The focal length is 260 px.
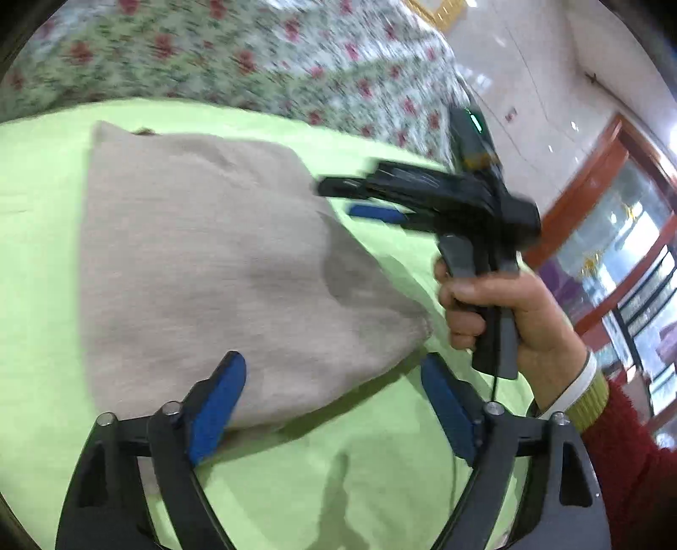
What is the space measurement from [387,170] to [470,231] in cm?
7.2

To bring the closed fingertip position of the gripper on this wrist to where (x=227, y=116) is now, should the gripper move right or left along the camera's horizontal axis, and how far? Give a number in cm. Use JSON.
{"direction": "left", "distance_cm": 16.6}

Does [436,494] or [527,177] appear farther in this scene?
[527,177]

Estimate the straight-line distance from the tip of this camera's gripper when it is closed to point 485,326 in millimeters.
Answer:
122

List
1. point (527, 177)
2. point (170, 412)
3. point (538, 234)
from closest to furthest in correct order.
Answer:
point (170, 412) → point (538, 234) → point (527, 177)

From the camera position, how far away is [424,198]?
0.149 metres

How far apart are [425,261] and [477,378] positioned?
6.53 inches

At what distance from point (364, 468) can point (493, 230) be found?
0.612 feet

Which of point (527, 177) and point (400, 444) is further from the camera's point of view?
point (527, 177)

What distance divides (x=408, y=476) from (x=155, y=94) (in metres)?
0.571

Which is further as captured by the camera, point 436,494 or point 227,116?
point 227,116

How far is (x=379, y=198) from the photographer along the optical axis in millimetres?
163

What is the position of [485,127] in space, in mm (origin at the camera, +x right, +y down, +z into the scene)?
(118, -123, 153)

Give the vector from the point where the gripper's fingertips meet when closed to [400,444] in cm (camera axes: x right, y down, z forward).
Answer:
(5.2, 9.1, 4.6)

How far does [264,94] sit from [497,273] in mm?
450

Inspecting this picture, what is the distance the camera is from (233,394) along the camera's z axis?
0.099m

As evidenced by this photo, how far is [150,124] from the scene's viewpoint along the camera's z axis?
23.5cm

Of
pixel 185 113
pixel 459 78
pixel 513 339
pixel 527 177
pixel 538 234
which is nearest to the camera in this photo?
pixel 538 234

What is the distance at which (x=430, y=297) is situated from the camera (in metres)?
0.298

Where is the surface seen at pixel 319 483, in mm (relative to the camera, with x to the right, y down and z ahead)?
(-10, 131, 138)

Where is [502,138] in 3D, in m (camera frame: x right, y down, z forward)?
(0.981, -0.861, 1.121)

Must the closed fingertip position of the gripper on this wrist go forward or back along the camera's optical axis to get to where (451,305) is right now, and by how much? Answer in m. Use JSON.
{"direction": "forward", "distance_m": 0.055}

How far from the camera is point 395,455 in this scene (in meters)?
0.169

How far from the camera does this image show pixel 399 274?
296mm

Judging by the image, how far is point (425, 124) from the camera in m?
0.602

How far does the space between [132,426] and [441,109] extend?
34.01 inches

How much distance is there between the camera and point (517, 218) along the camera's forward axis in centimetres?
13.4
